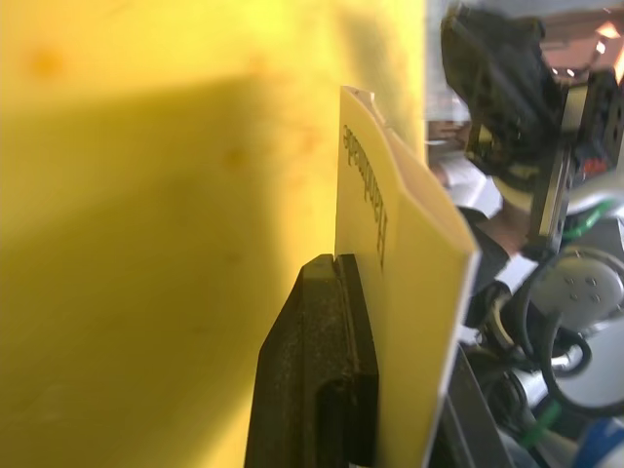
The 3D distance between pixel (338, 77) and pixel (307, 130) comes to 0.038 meters.
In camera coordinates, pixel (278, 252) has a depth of 0.126 meters.
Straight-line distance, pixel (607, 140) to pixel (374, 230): 0.158 meters.
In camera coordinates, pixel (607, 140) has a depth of 0.163 meters.
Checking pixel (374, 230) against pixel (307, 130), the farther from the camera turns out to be pixel (307, 130).
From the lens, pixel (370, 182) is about 0.065 meters away.
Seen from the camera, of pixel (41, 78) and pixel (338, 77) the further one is pixel (338, 77).
